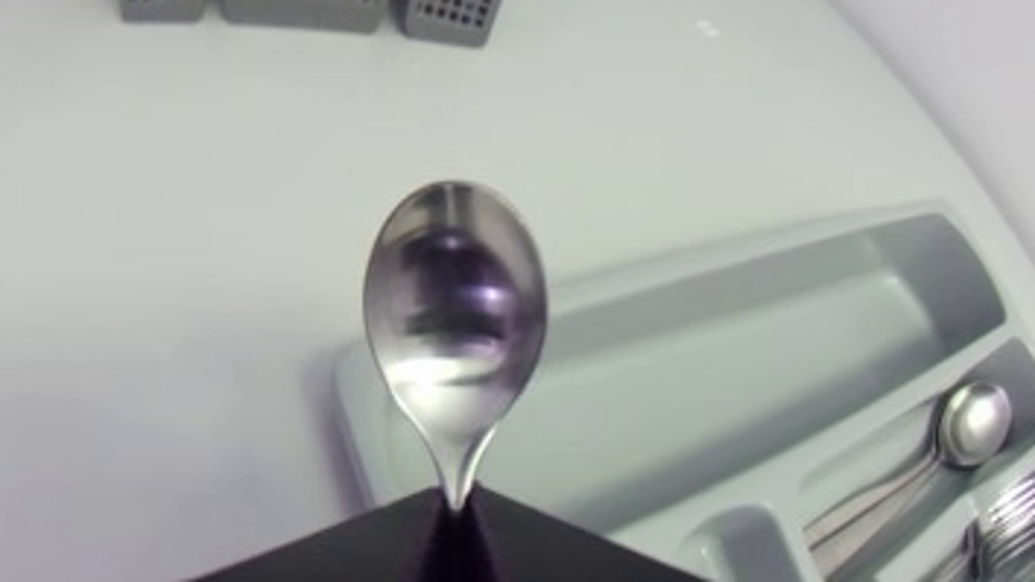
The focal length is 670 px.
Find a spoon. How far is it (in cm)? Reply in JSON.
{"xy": [454, 314], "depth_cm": 9.4}
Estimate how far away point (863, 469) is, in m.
0.27
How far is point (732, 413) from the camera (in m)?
0.27
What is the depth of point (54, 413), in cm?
20.1
